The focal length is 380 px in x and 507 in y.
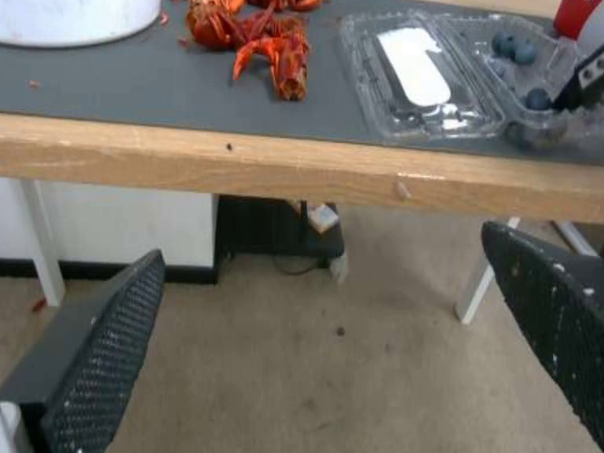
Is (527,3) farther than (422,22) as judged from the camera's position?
Yes

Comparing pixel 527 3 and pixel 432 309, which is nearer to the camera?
pixel 527 3

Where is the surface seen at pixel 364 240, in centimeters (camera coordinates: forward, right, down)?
(145.8, 23.7, 4.0)

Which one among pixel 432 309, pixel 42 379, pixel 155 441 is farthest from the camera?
pixel 432 309

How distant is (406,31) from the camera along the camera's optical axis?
1.242 feet

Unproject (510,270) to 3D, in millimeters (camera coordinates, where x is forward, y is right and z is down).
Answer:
(104, 56, 9)

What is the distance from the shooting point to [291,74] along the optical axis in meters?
0.291

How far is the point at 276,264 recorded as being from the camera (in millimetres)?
1309

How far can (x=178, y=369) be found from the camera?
1.014m

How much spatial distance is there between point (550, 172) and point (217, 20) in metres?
0.286

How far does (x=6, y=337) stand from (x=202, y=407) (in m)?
0.571

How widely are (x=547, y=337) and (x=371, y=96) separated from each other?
10.21 inches

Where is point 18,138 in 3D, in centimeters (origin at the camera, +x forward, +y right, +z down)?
(22.7, -17.5, -4.1)

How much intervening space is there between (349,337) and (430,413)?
26.6cm

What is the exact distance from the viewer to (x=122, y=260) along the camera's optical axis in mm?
1147

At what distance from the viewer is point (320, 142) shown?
272 mm

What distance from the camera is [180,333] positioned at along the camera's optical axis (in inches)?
42.73

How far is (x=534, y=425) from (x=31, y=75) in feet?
4.267

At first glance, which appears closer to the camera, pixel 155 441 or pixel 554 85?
pixel 554 85

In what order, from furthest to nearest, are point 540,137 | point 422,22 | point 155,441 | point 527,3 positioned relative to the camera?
point 155,441
point 527,3
point 422,22
point 540,137

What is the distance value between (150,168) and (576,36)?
612mm

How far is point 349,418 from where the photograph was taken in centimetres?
100.6

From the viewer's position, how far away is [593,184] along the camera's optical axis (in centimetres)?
28.7
